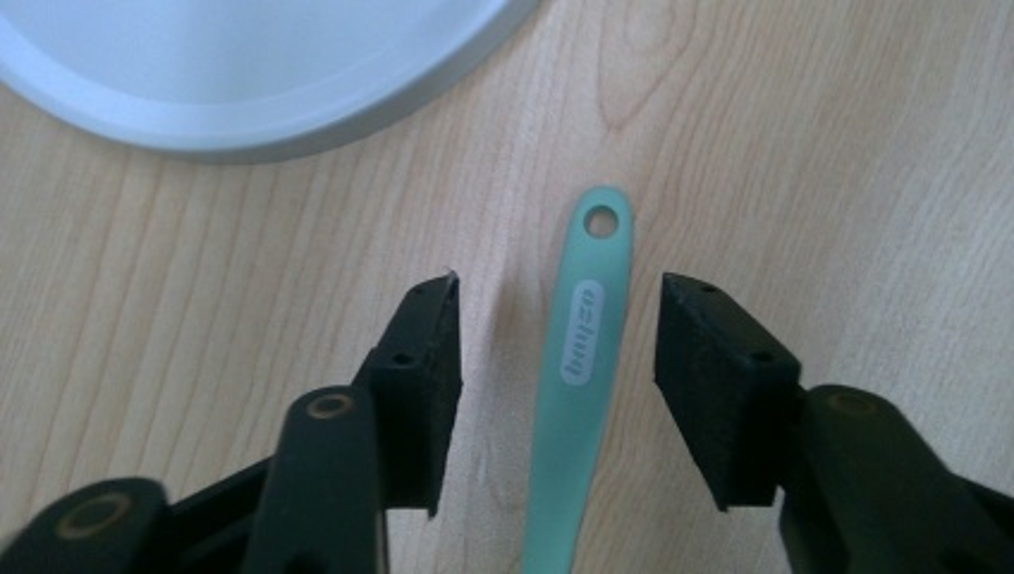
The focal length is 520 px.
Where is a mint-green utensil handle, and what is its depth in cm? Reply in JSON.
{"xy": [575, 407], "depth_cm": 12.4}
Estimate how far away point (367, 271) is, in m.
0.137
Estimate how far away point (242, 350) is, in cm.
14.2
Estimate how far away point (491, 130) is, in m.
0.131
